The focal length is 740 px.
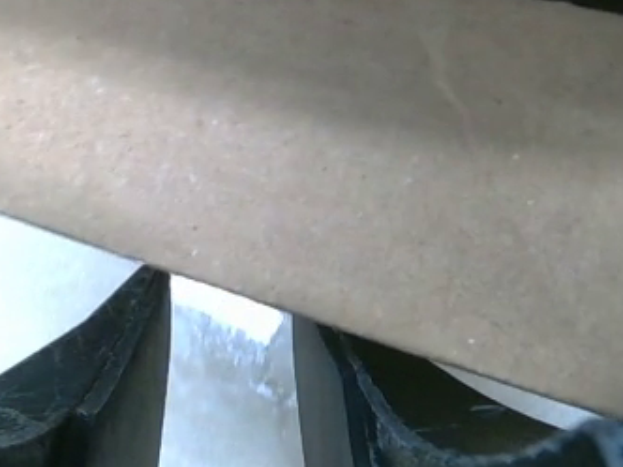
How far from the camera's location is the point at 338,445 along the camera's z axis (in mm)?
84

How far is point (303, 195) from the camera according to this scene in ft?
0.26

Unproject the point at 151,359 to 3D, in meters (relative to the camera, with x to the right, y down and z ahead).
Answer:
(-0.025, 0.020, 0.114)

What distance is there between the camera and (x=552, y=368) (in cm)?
7.5

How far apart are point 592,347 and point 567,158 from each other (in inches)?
0.72

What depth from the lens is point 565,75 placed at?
0.07 metres

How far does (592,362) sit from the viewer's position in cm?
7.5

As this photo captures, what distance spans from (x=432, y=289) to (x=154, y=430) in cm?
6.5

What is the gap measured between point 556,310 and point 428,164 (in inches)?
0.74

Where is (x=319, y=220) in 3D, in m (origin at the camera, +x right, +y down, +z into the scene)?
(0.001, -0.001, 0.078)

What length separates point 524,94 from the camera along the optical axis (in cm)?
7.4

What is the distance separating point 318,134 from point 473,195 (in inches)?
0.66

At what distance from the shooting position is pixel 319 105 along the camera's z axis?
76 millimetres

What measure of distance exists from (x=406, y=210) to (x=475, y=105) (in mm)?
12

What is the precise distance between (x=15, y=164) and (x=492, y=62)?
0.05 meters

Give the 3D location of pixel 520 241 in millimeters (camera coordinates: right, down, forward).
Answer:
(20, 1, 75)

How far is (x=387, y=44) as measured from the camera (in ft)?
0.25

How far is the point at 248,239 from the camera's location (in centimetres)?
7.9
